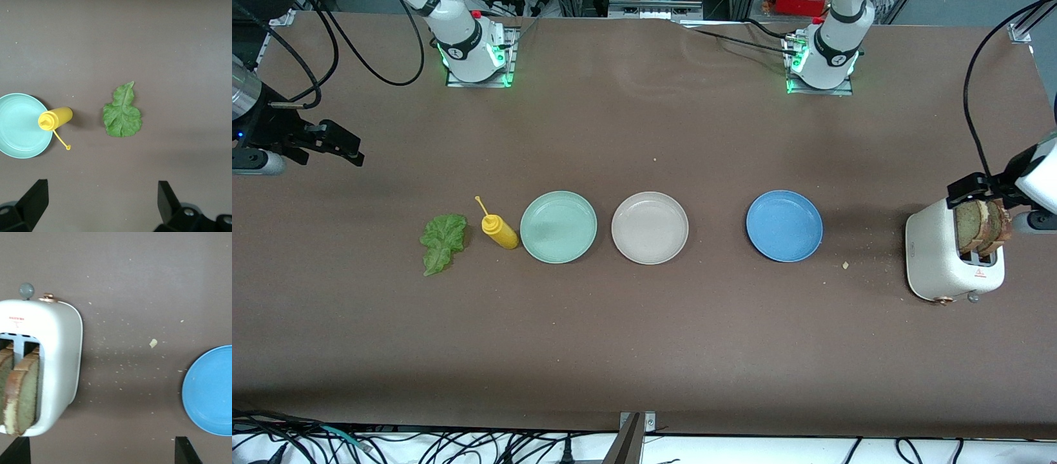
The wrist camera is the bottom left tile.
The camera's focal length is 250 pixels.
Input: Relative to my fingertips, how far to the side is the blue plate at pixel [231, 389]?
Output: Maybe 25.0 cm right.
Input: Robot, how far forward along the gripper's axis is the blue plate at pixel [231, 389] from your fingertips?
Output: Approximately 35.6 cm.
